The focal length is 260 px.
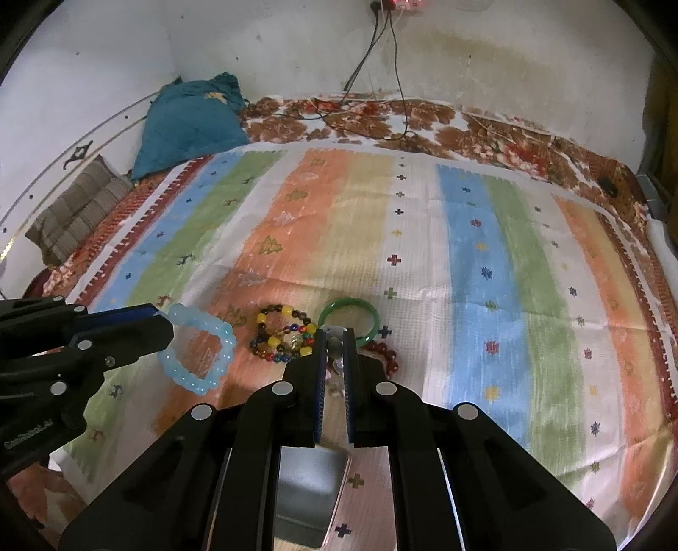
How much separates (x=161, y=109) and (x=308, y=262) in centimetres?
88.0

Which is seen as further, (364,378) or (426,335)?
(426,335)

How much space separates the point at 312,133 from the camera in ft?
2.203

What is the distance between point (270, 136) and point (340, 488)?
0.820m

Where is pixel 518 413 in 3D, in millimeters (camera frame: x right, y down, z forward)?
(206, 156, 215)

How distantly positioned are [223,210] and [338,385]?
1.293 ft

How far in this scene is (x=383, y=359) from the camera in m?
0.277

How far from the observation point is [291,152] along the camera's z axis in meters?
0.602

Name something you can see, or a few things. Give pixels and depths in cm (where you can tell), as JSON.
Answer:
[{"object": "teal pillow", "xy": [191, 123], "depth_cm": 59.6}, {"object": "striped cushion", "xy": [76, 214]}]

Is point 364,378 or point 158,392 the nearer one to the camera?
point 364,378

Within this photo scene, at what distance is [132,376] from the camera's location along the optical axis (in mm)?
251

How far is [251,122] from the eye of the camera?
73.7 cm

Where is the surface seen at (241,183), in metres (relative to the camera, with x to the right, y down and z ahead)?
(-0.217, -0.210, 0.529)

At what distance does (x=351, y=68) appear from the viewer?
2.284 feet

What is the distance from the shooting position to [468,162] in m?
0.566

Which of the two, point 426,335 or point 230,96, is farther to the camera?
point 230,96

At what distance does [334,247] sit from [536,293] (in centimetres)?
32.5

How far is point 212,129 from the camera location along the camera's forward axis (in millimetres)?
622
